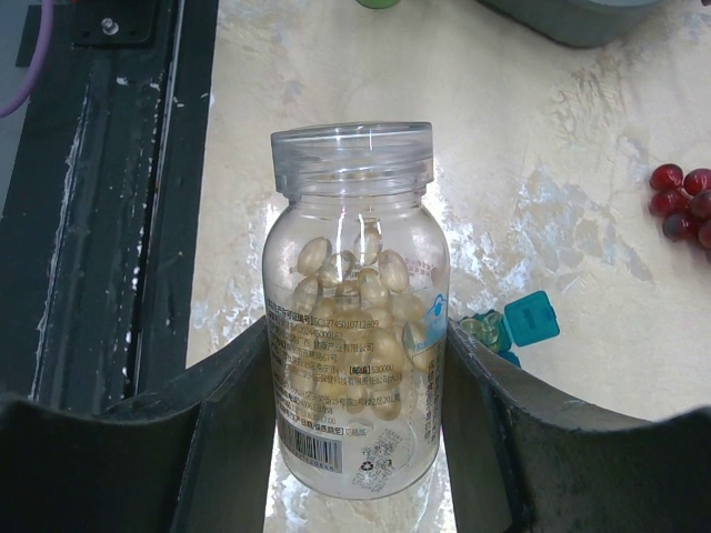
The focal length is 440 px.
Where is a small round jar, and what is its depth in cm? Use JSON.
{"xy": [357, 260], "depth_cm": 9.9}
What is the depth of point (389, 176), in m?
0.096
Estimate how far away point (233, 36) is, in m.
0.384
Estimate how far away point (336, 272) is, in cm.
9.9
